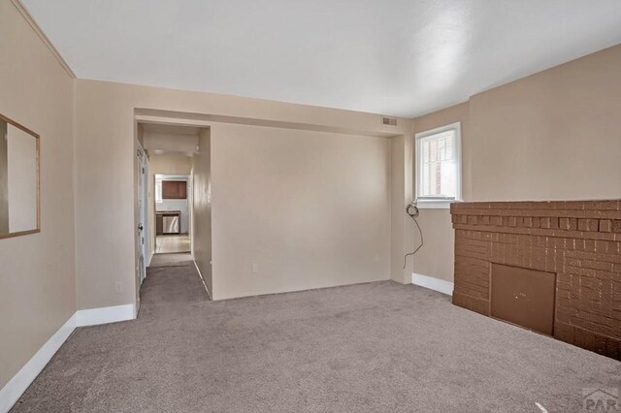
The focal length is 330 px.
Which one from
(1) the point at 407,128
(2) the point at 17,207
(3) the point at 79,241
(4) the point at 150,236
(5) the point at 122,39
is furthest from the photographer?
(4) the point at 150,236

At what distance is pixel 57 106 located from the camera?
293 cm

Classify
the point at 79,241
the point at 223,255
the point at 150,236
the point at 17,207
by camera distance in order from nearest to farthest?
the point at 17,207 → the point at 79,241 → the point at 223,255 → the point at 150,236

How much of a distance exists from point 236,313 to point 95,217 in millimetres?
1823

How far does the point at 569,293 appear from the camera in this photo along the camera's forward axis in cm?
297

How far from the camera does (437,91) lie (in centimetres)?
396

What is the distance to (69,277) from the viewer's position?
3.20m

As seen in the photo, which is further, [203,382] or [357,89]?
[357,89]

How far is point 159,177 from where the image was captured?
1197 cm

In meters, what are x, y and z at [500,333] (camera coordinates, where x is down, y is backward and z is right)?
(1.23, -3.19, 1.84)

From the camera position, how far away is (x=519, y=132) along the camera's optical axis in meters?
3.57

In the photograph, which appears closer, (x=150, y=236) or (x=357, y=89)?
(x=357, y=89)

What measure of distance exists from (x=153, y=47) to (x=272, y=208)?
2.45 metres

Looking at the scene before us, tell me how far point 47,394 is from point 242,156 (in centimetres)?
309

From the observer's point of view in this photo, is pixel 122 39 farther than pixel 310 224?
No

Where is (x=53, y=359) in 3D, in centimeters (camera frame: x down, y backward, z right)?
(123, -265, -206)

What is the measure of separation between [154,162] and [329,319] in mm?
6906

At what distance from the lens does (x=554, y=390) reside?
220cm

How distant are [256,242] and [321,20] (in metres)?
2.95

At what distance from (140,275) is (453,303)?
167 inches

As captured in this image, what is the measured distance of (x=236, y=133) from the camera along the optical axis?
4410mm

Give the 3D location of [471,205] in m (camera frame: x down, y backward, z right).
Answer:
(-0.02, -3.91, 1.91)

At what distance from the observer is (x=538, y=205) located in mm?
3248
